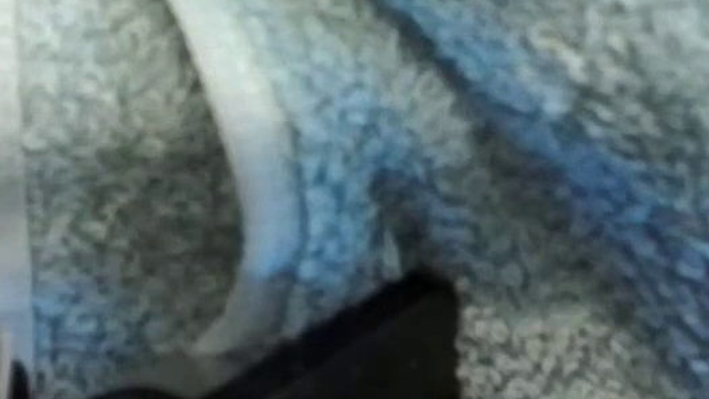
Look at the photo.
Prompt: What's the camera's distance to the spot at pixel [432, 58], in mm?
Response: Around 125mm

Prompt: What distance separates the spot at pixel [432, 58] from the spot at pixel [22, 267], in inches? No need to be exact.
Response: Around 2in

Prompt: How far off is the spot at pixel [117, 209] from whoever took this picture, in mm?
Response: Around 134mm

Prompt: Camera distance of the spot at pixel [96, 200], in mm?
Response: Around 133mm

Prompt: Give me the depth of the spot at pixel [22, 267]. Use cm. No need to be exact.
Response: Around 13cm

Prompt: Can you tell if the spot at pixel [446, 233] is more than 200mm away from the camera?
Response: No

